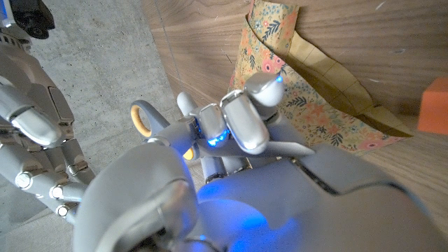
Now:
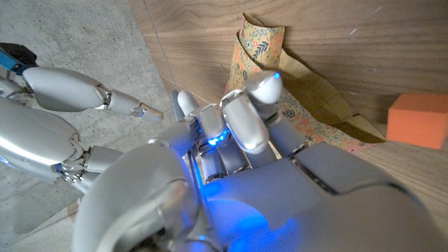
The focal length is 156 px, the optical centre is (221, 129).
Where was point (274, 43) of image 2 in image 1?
[286, 22]
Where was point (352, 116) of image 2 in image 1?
[373, 107]
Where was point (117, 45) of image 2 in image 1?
[125, 39]
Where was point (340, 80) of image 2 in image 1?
[360, 66]
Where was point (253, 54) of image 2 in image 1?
[262, 36]
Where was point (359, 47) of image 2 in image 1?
[386, 25]
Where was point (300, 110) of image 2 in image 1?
[313, 97]
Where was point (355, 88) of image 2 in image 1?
[377, 74]
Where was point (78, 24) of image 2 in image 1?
[88, 15]
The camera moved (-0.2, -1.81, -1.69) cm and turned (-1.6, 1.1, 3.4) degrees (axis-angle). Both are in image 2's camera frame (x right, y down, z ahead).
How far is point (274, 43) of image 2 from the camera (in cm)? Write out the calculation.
Match in image 1: (286, 22)
Lens distortion: small, but non-square pixels can throw off triangulation
Depth by eye: about 16.9 cm
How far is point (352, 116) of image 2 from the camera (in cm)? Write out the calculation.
Match in image 1: (373, 107)
Lens distortion: small
Without the rotation = (373, 107) rotated by (1.6, -1.1, -3.4) degrees = (366, 94)
Disparity in y = 94 - 116 = -22 px
Pixels from centre = 94 - 129 = -35 px
Depth = (focal length * move down - pixels from centre * move ahead) / disparity = (156 * (-1.81) - (-35) * (-1.69)) / (-22) = (-282.36 - 59.15) / (-22) = -341.51 / (-22) = 15.5 cm
